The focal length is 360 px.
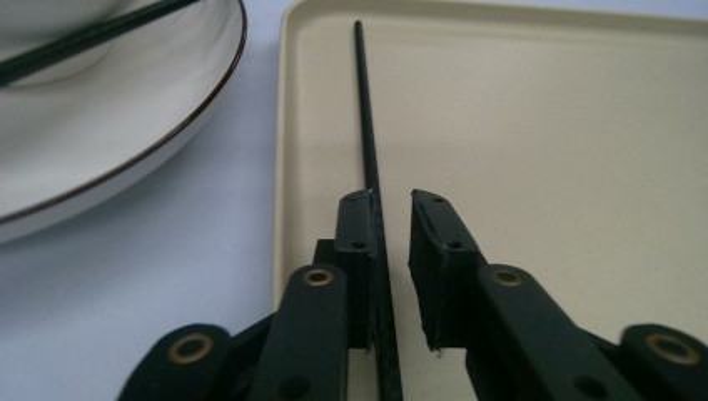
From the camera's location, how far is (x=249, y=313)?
0.106 metres

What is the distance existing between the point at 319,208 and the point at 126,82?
9.7 cm

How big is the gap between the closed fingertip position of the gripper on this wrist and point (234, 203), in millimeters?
54

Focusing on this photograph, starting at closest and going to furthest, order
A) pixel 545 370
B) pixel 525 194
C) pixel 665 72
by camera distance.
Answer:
pixel 545 370 → pixel 525 194 → pixel 665 72

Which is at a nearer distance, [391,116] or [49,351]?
[49,351]

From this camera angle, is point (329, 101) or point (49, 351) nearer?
point (49, 351)

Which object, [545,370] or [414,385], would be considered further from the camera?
[414,385]

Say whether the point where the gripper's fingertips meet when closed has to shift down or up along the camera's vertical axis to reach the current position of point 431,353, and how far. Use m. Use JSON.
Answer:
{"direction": "down", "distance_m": 0.036}

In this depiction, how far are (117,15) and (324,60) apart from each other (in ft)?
0.282

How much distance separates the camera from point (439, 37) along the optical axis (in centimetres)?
20.4

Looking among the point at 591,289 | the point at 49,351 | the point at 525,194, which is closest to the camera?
the point at 49,351

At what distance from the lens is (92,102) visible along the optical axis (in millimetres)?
138

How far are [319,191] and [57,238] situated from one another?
8.3 cm

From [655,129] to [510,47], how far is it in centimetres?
8.5

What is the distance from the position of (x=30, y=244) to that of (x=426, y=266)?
0.387ft

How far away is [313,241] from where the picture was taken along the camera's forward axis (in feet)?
0.390

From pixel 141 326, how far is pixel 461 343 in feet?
0.281

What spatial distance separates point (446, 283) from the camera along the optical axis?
73 mm

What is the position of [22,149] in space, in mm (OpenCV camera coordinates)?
(-113, -17, 122)

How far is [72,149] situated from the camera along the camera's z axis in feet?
0.408

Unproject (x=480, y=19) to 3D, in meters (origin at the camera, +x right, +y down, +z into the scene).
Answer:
(0.074, -0.107, 0.213)

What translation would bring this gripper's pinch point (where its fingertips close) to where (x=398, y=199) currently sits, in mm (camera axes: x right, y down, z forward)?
(7, -8, 20)

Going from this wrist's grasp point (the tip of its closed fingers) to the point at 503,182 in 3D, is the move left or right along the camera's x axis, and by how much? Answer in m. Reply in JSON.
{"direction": "right", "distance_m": 0.050}

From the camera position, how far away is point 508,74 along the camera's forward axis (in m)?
0.191

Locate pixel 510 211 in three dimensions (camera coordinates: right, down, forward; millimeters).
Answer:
(59, 4, 137)

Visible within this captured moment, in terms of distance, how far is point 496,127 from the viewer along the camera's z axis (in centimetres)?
16.5

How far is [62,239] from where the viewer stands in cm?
11.1
